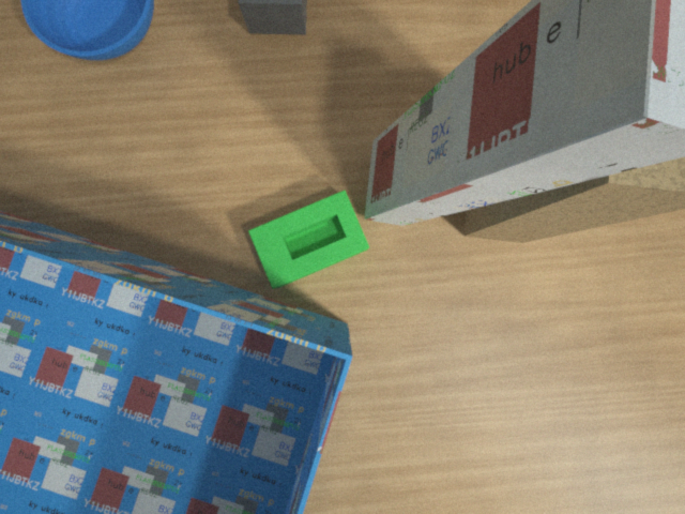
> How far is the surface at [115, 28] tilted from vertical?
~90 deg
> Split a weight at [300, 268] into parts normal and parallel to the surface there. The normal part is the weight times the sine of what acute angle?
~89 deg
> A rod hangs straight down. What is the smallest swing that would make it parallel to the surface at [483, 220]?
~0 deg
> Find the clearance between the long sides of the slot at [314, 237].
~0.6 in
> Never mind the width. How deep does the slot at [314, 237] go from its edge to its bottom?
~0.5 in
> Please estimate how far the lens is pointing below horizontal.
~86 deg
